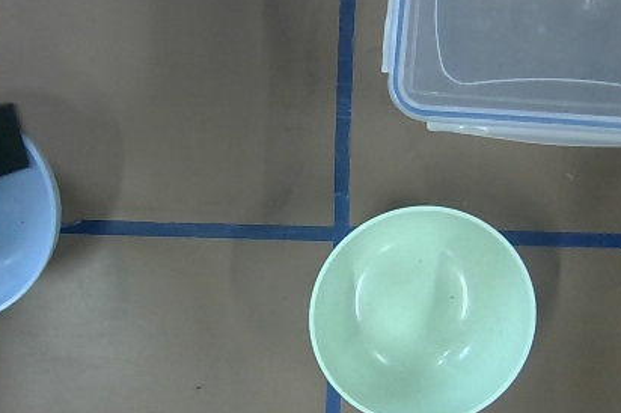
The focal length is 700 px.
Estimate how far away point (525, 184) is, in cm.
45.7
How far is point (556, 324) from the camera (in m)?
0.467
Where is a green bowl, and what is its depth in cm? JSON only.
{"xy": [422, 299], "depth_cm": 46.1}
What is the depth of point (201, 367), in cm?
47.6
